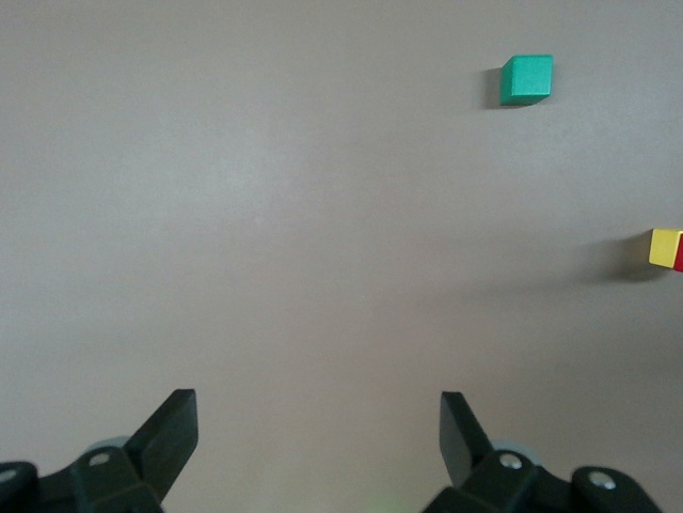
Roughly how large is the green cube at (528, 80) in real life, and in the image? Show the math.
True size: about 6.1 cm
Edges: (501, 80), (551, 80)
Size in the image = 551 - 501 = 50 px
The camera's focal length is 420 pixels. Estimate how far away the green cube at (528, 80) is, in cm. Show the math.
Depth = focal length * true size / size in the image = 420 * 6.1 / 50 = 51.2 cm
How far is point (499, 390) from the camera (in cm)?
62.5
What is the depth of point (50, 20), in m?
0.588
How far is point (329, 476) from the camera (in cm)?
66.5
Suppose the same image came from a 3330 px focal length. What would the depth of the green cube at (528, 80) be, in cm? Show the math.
Depth = focal length * true size / size in the image = 3330 * 6.1 / 50 = 406.3 cm
